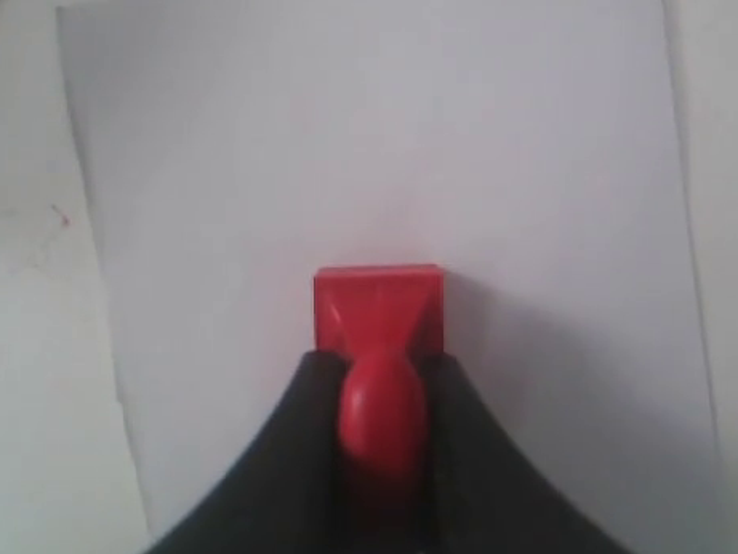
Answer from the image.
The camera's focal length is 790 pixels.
The red stamp located at (377, 311) and pixel (7, 341): which is further from the camera? pixel (7, 341)
Pixel (541, 417) and pixel (492, 517): which is further from the camera? pixel (541, 417)
Judging from the image, how far is the white paper located at (380, 132) from the red stamp located at (377, 311)? Measure in m. 0.034 meters
From the camera, how far is the white paper located at (380, 132)? Measure in m. 0.134 meters
Check whether the distance from the camera to pixel (167, 306) exceeds 0.2 meters. Reply YES or NO. NO
What distance separates pixel (562, 253) from the camera? Measure in m. 0.134 meters
